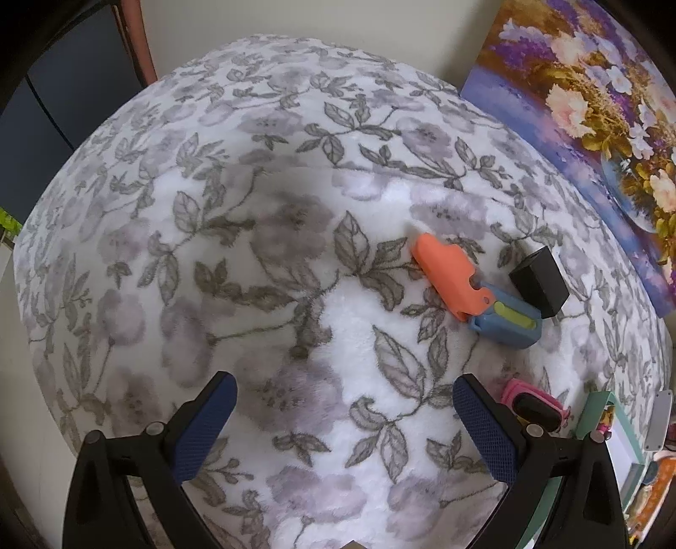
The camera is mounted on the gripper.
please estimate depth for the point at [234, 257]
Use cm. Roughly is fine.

18 centimeters

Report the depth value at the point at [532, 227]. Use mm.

198 millimeters

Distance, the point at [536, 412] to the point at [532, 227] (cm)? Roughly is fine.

17 centimeters

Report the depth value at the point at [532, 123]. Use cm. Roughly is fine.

23 centimeters

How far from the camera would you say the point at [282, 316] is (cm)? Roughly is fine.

17 centimeters

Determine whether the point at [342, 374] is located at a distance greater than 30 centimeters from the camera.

no

